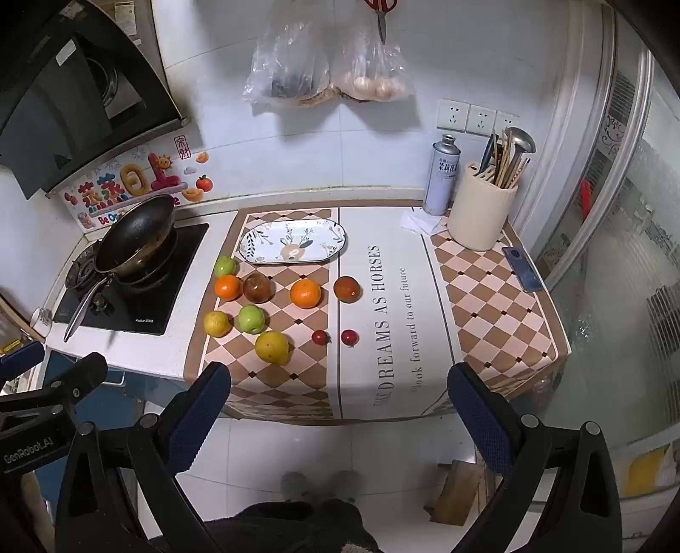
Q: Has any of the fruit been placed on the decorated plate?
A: No, the plate has no fruit on it.
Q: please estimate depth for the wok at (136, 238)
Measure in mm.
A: 661
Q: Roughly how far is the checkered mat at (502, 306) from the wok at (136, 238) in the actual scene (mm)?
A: 1077
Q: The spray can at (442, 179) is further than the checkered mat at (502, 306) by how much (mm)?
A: 100
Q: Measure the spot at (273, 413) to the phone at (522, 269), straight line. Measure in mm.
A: 778
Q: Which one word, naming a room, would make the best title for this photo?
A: Kitchen
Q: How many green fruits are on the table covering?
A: There are two green fruits.
